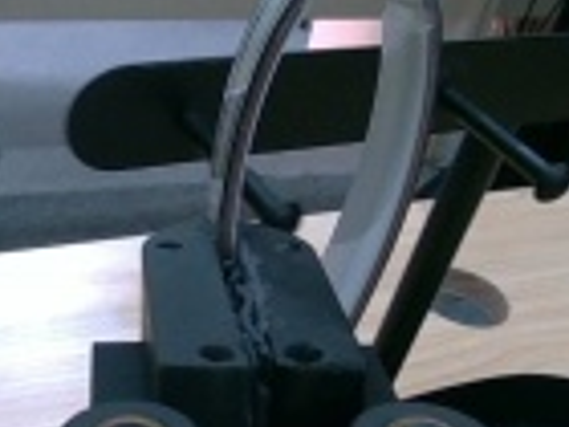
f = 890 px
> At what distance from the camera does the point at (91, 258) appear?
0.435 meters
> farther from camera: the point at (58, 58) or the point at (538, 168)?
the point at (58, 58)
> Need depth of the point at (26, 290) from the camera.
0.404 meters
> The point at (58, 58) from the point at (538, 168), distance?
1.949 meters
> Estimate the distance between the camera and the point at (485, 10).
1.782 meters
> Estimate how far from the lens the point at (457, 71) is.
0.218 meters
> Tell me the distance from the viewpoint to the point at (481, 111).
0.210 meters
